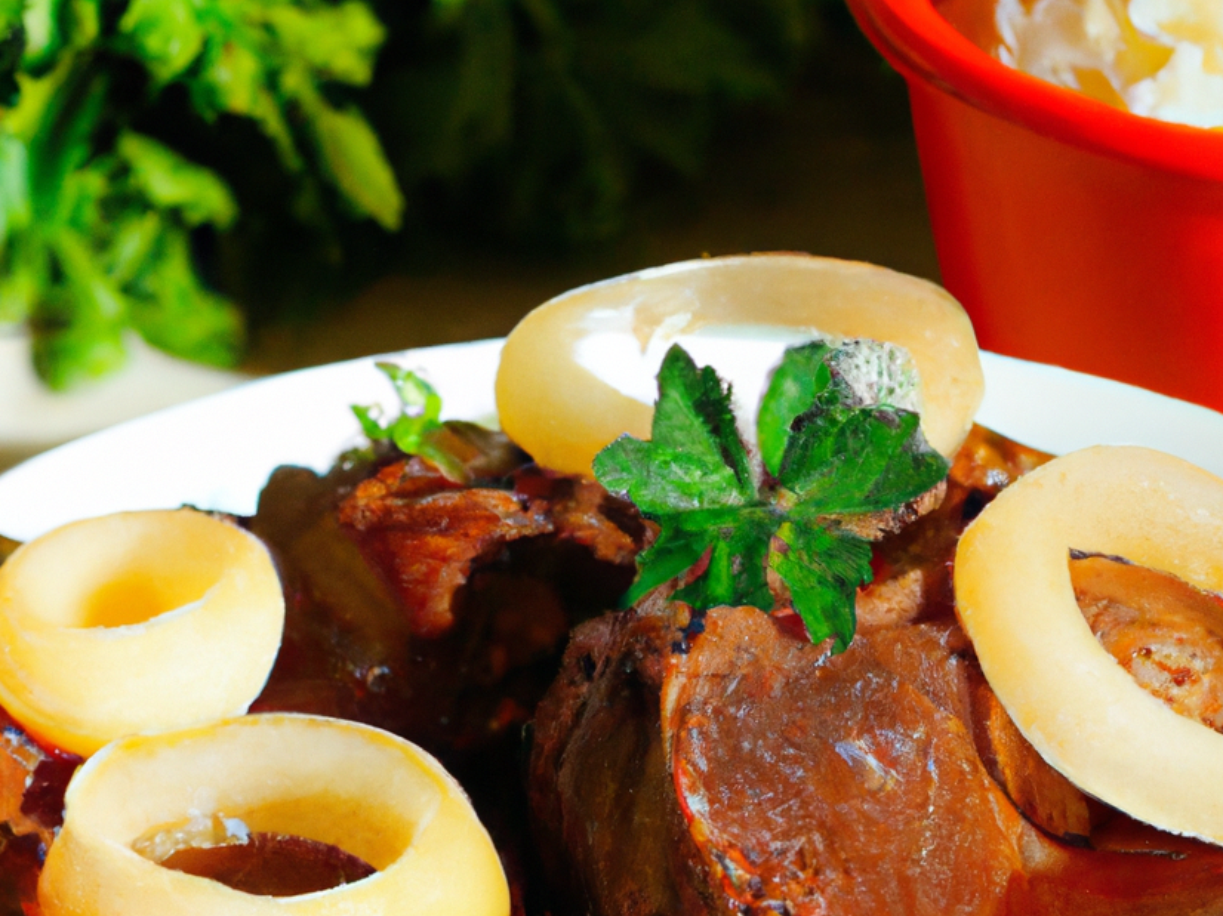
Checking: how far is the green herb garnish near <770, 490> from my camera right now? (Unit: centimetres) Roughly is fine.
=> The distance from the camera to the green herb garnish near <770, 490> is 29 cm.
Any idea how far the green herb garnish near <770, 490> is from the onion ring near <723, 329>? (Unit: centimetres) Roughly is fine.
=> Measured point to point, the green herb garnish near <770, 490> and the onion ring near <723, 329> are 6 cm apart.
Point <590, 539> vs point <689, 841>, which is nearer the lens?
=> When point <590, 539> and point <689, 841> are compared by distance to the camera, the closer is point <689, 841>.
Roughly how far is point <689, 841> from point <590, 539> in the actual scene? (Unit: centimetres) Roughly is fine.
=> The vector from point <689, 841> to point <590, 539> has a length of 5 cm.
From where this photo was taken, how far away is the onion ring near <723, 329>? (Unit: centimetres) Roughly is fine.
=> The range from the camera to the onion ring near <723, 329> is 34 cm.
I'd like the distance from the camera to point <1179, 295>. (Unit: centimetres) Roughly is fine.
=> From the look of it, point <1179, 295> is 39 cm from the camera.
